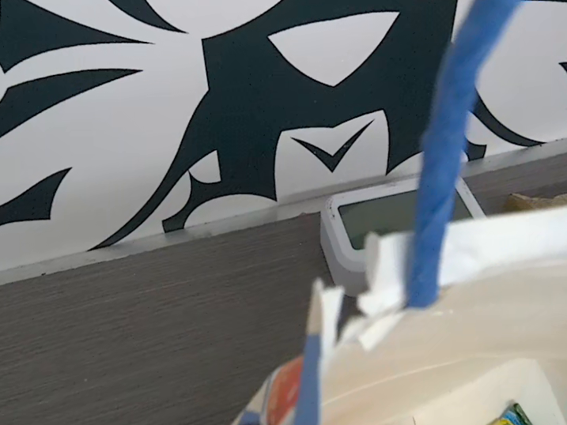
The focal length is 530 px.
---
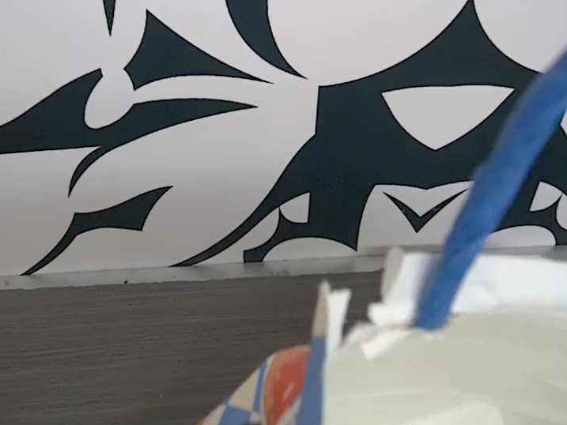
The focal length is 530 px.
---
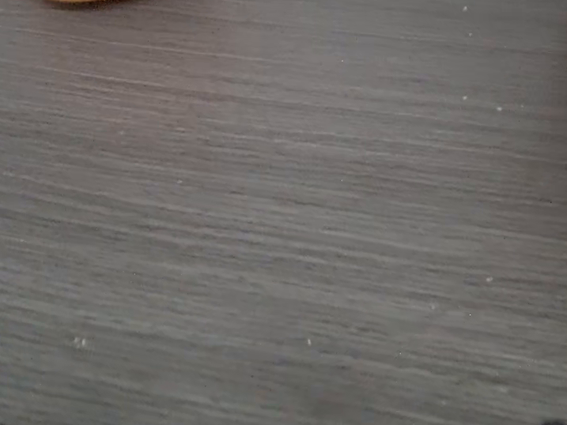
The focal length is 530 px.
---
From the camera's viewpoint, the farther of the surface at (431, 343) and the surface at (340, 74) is the surface at (340, 74).
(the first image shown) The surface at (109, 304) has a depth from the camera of eighteen inches.
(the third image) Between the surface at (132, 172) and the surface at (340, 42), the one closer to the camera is the surface at (132, 172).
